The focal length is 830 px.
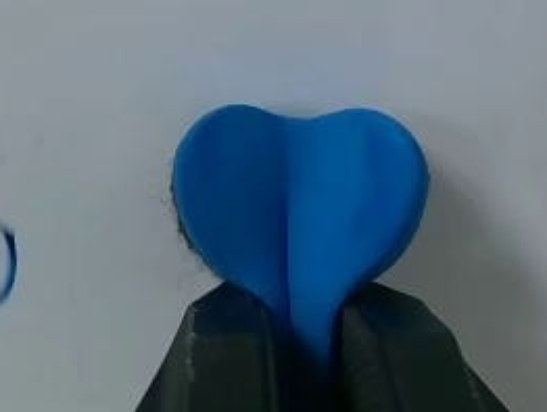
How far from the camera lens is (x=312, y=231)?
0.094 m

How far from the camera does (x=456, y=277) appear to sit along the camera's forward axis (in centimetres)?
11.3

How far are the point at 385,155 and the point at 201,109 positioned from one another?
2.5 centimetres

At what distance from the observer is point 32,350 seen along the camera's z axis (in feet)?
0.377

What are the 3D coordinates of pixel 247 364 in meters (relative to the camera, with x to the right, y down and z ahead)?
(-0.003, 0.015, 0.076)

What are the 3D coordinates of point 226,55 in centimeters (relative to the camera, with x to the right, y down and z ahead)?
(-0.6, -1.8, 10.1)

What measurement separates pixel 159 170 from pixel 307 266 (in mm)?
25

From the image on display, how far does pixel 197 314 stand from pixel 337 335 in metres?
0.016

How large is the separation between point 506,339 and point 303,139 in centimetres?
4.3

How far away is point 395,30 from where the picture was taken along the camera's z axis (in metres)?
0.101

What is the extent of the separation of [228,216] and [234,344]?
0.019m

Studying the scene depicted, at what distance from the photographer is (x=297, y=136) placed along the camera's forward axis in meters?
0.098

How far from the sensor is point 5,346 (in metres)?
0.114

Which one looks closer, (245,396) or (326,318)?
(245,396)

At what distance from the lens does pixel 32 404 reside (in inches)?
4.66

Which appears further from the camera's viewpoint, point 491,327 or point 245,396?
point 491,327

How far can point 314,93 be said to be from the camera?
0.104m

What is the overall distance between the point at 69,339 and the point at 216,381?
47 millimetres

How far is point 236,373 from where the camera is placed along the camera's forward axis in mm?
75

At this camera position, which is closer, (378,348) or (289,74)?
(378,348)

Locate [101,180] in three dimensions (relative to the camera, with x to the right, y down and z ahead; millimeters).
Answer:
(-23, -3, 106)
